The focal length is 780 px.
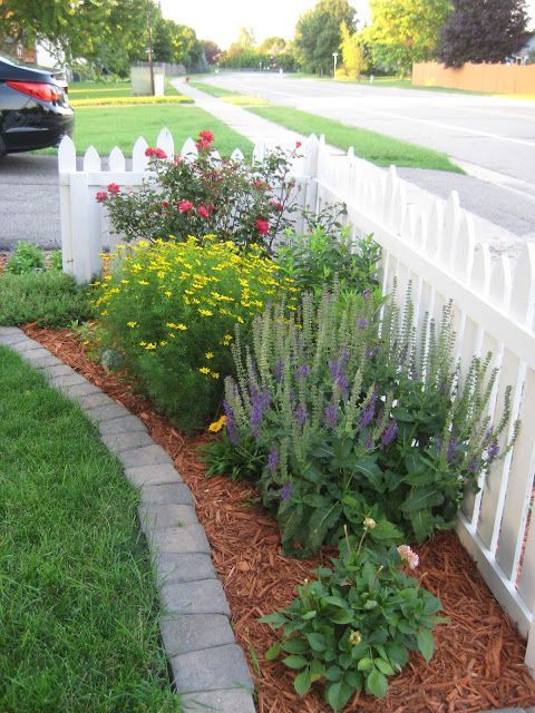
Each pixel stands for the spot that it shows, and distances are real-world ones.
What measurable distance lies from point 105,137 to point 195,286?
1215 cm

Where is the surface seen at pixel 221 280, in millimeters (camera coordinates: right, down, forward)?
(-224, -369, 3760)

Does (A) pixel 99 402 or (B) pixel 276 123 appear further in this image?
(B) pixel 276 123

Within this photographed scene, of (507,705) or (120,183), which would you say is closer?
(507,705)

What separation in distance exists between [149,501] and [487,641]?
1.32m

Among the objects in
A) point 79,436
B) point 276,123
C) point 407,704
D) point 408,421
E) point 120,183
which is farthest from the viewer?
point 276,123

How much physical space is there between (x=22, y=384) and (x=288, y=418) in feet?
5.78

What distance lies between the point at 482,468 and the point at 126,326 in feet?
6.29

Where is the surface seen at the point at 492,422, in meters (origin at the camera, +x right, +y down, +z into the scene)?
(0.80, 0.24, 2.78)

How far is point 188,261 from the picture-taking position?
3.93 m

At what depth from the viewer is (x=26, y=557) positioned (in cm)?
258

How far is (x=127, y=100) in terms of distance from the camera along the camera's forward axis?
90.3 ft

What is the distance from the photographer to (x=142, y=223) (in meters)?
5.20

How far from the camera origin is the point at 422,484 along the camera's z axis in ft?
8.88

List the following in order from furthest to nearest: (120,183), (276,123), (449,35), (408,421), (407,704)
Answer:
(449,35)
(276,123)
(120,183)
(408,421)
(407,704)

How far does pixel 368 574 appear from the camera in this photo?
7.63 feet

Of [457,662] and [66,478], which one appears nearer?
[457,662]

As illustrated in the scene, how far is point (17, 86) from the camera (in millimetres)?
10492

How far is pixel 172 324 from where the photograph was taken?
11.5ft

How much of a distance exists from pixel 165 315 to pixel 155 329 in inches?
3.7

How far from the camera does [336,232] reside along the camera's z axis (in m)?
5.02

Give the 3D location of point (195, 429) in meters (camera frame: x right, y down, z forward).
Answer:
(-0.34, 0.35, 3.69)

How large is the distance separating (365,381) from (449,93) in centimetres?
4275
